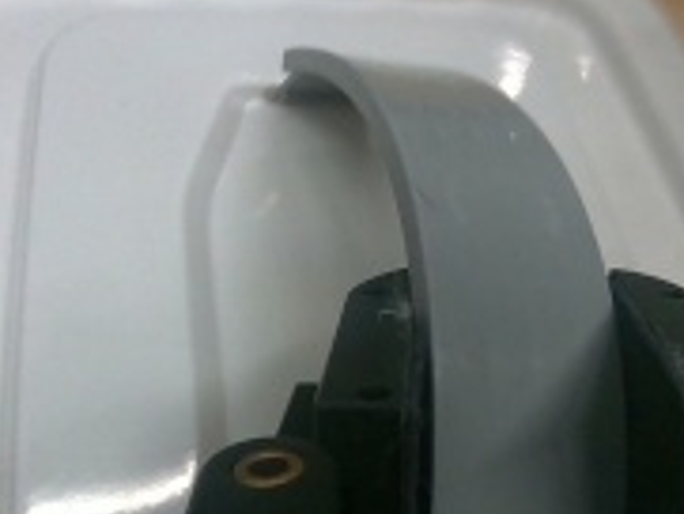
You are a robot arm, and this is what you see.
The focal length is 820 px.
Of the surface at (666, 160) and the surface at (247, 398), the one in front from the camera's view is the surface at (247, 398).
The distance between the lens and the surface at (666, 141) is 180 millimeters.
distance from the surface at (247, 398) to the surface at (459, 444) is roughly 59 millimeters
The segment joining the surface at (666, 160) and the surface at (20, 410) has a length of 137 millimeters.
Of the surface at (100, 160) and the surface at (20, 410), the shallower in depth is the surface at (20, 410).
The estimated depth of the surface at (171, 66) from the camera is 187 millimeters.
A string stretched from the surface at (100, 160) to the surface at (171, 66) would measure 30 millimeters.
